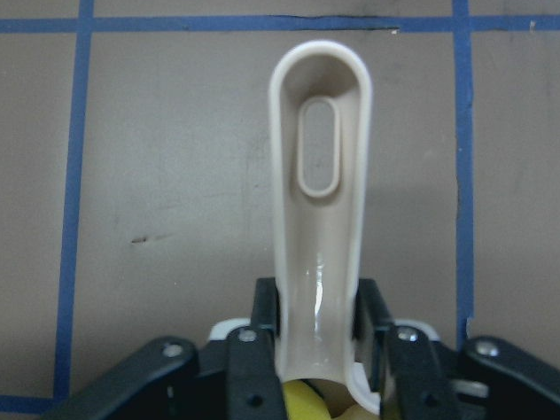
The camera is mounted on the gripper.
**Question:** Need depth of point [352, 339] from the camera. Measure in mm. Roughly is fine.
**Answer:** 149

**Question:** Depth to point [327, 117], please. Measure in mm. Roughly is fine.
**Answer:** 259

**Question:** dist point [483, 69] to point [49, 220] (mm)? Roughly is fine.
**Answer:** 290

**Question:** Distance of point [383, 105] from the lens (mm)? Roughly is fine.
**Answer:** 253

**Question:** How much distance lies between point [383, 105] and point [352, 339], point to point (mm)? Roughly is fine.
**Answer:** 158

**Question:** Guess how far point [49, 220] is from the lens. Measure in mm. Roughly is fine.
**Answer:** 266

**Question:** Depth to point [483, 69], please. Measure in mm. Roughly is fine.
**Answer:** 251

